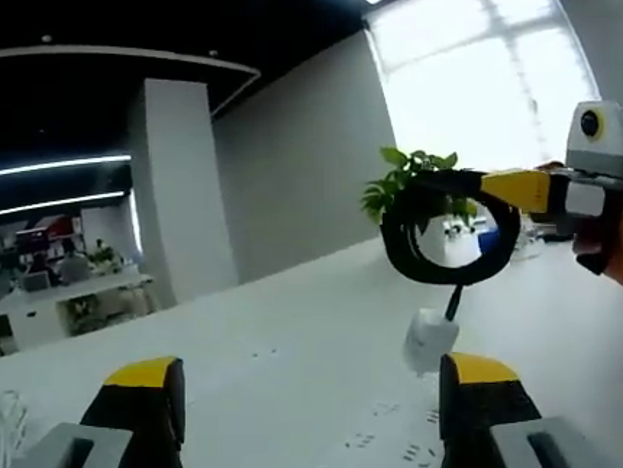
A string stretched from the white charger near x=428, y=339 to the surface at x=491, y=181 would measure 0.138 metres.
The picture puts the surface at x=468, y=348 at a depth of 0.344 metres.
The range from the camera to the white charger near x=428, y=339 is 0.232 metres.
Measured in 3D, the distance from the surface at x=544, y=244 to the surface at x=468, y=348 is 0.586 metres.
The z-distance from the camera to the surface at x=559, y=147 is 1.540 metres.
